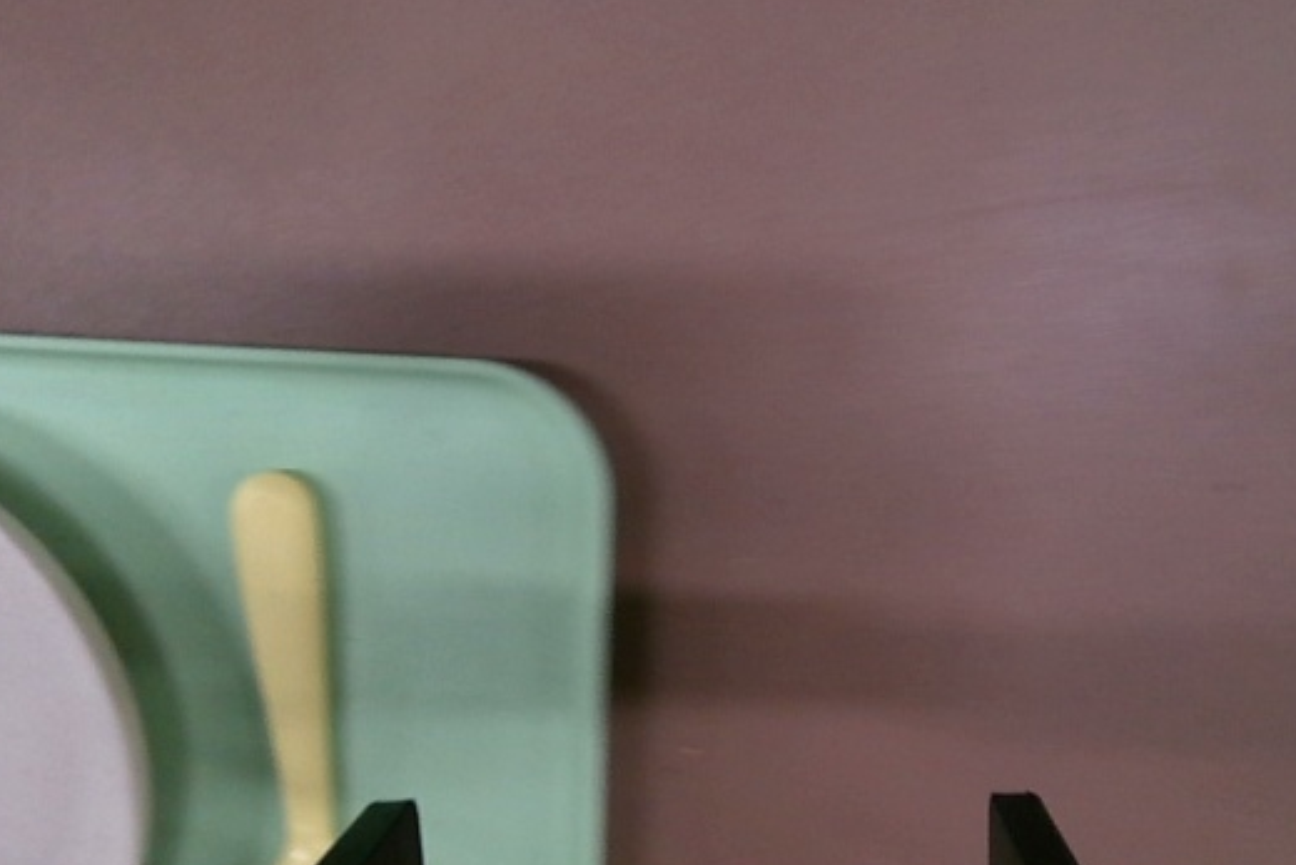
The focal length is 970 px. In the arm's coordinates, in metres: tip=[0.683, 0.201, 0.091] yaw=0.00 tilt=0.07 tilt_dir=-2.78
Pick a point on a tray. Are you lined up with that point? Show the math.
Tray: at (462, 482)
Going straight down, the gripper lands at: (751, 638)
Gap right in the picture ≈ -0.074 m
Gap up in the picture ≈ 0.042 m
Picture right, in the arm's axes = (cos(yaw), sin(yaw)) = (cos(0.00), sin(0.00)) = (1.000, 0.000)
Picture up, in the arm's axes = (-sin(yaw), cos(yaw)) = (0.000, 1.000)
Move = gap right × picture right + gap up × picture up = -0.074 × (1.000, 0.000) + 0.042 × (0.000, 1.000) = (-0.074, 0.042) m
Goal = tip + move = (0.683, 0.201) + (-0.074, 0.042) = (0.609, 0.243) m
Distance to move = √((-0.074)² + 0.042²) = 0.085 m
Lined up (within 0.02 m)? 0.085 ≥ 0.02, so no
